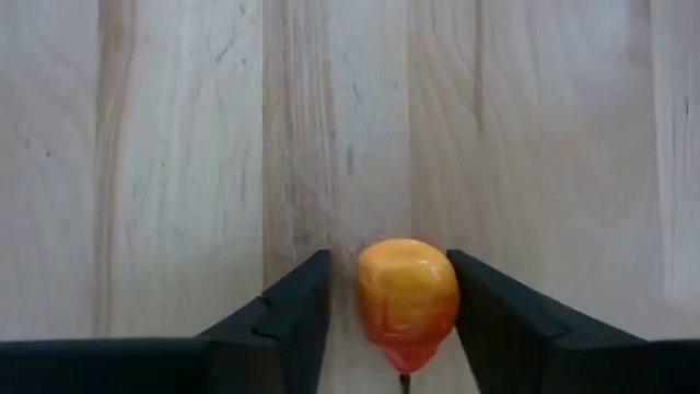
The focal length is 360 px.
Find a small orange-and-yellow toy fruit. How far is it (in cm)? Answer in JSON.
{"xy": [407, 280], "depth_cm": 9.0}
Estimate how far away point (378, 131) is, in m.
0.115
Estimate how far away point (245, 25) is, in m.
0.111
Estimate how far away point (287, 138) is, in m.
0.110
